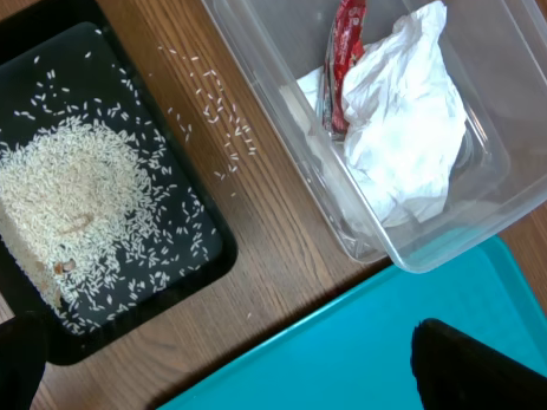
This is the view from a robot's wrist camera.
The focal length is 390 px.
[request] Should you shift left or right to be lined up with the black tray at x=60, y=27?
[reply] left
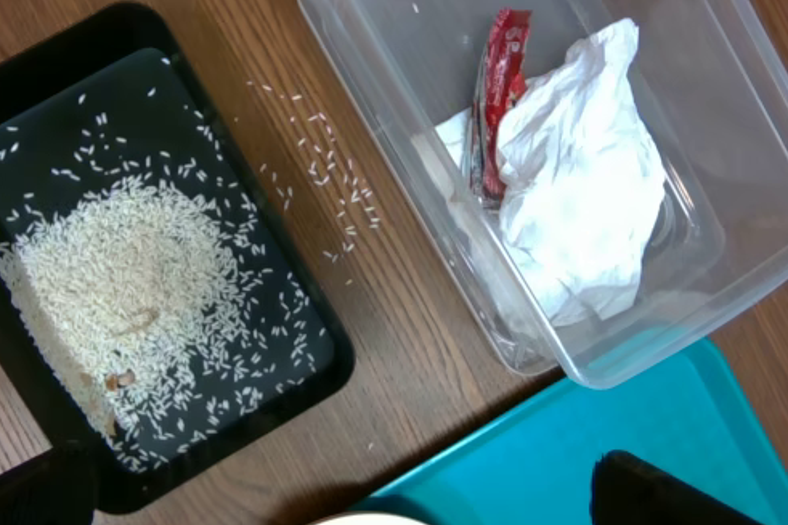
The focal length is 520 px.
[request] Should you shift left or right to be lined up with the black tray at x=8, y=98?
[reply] left
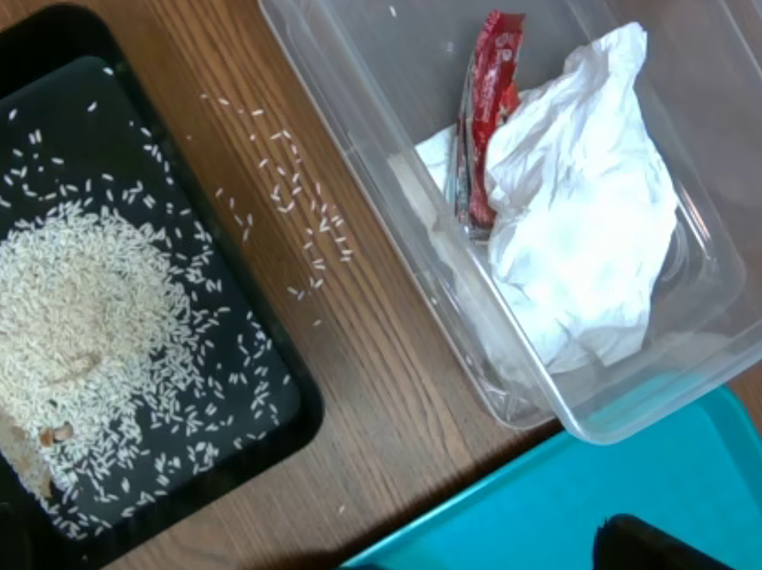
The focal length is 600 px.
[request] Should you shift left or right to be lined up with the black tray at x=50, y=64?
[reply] left
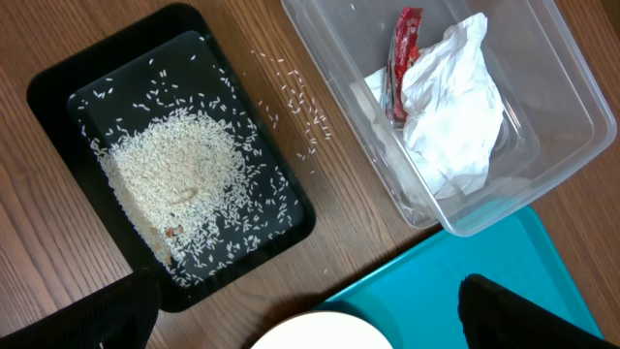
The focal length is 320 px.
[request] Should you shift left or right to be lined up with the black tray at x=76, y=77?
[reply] left
